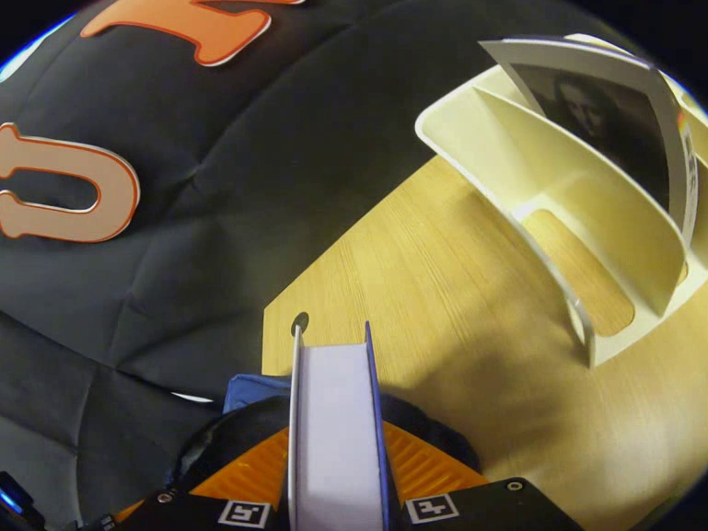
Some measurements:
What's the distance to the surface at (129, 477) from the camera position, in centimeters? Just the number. 42.7
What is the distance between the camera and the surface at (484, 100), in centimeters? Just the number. 21.8
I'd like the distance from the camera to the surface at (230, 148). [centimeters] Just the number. 38.0
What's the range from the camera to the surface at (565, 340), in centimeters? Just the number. 22.4
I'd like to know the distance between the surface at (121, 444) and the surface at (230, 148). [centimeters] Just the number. 84.2
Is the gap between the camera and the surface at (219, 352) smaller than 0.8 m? yep
